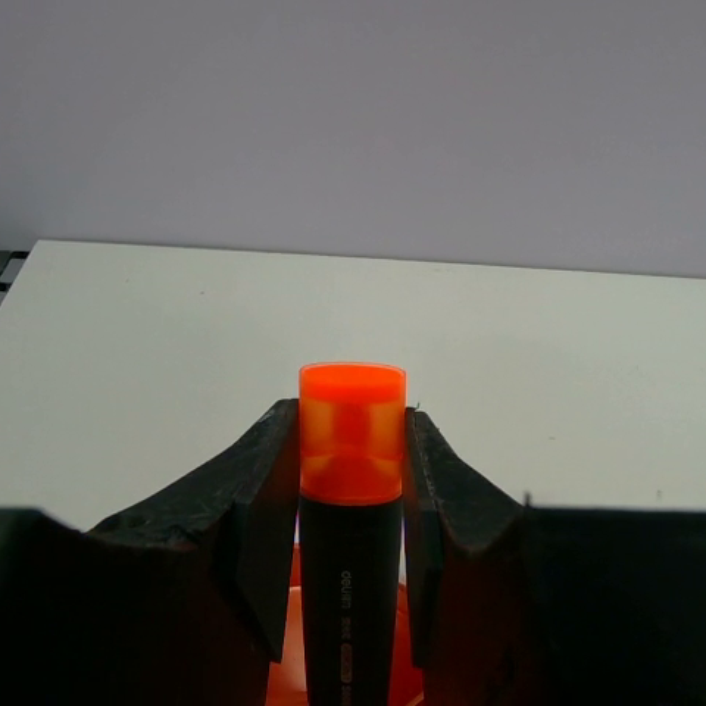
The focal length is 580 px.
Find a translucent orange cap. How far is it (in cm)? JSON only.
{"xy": [352, 419], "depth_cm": 12.5}
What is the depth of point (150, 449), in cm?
31.0
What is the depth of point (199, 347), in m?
0.340
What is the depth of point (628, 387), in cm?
29.7
